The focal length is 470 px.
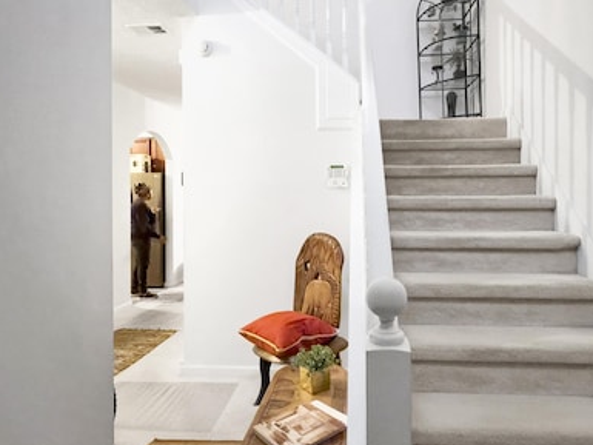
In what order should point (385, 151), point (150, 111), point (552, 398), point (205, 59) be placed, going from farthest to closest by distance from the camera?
1. point (150, 111)
2. point (205, 59)
3. point (385, 151)
4. point (552, 398)

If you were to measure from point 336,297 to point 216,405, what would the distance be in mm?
1066

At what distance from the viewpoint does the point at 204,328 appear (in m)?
3.64

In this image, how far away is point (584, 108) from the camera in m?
2.04

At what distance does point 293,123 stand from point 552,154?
1809 millimetres

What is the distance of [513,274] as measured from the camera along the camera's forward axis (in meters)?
2.05

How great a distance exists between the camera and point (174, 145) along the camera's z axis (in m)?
7.21

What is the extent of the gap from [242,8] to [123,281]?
370cm

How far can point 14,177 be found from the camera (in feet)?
5.50

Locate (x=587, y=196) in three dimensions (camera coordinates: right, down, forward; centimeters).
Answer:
(132, -12, 202)

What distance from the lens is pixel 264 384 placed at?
10.2 ft

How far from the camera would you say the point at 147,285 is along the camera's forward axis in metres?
7.03

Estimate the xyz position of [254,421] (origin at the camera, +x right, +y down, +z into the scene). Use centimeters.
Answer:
(-16, 79, 194)

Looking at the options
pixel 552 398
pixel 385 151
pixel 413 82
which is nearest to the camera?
pixel 552 398

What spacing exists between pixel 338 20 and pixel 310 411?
407 cm

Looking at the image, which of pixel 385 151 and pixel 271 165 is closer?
pixel 385 151

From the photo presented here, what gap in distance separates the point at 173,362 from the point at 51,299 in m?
2.32

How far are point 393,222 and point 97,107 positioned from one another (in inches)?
59.8

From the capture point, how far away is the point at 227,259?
11.8 ft

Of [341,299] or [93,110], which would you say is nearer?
[93,110]

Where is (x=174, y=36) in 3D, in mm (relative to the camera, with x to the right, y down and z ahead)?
(-983, -1533, 3832)

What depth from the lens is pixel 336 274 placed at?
10.7ft

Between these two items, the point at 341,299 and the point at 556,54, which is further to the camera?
the point at 341,299
